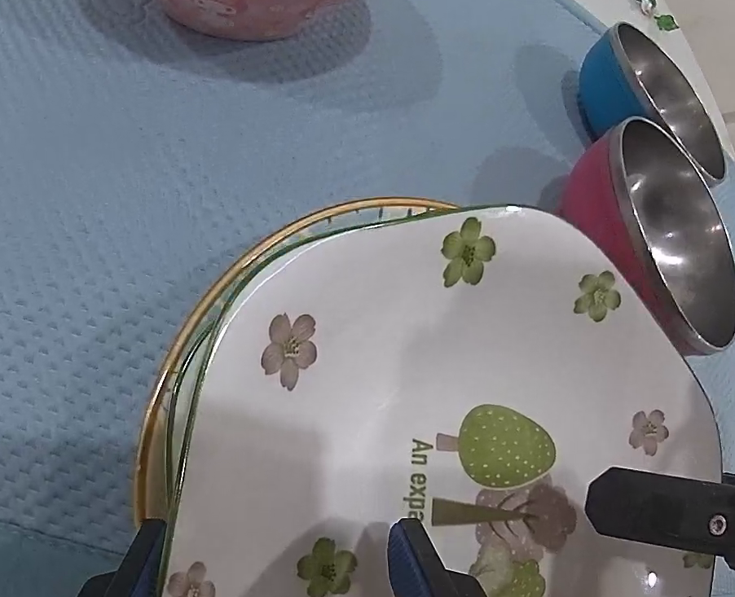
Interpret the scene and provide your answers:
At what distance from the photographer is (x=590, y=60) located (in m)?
0.296

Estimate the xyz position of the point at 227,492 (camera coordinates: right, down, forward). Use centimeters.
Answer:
(-3.0, 4.2, 10.0)

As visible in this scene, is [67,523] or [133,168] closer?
[67,523]

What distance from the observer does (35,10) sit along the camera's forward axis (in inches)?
6.66

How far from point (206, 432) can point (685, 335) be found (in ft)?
0.694

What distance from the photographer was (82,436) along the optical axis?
0.445 feet

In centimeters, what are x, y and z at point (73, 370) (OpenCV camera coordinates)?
(-9.4, 2.1, 14.1)

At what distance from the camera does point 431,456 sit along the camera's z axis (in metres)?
0.138

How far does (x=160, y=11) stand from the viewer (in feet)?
0.648

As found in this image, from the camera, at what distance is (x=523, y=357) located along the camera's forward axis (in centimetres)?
14.8

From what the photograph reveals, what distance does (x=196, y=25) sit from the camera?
19.7 cm

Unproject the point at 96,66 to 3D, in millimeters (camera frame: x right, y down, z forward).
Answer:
(-107, -106, 176)

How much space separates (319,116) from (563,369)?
145 mm

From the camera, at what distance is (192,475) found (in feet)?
0.309

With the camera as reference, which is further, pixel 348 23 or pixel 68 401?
pixel 348 23

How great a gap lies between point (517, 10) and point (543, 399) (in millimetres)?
322

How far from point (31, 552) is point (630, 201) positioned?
27.1 cm

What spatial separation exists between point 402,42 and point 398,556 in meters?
0.254

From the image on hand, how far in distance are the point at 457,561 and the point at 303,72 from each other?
210 millimetres

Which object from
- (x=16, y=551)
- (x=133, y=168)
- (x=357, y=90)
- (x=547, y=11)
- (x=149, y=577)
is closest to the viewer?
(x=149, y=577)

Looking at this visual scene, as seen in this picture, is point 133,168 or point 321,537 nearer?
point 321,537

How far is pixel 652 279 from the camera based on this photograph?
0.199 meters

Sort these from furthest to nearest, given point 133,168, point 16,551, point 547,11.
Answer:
point 547,11 > point 133,168 > point 16,551
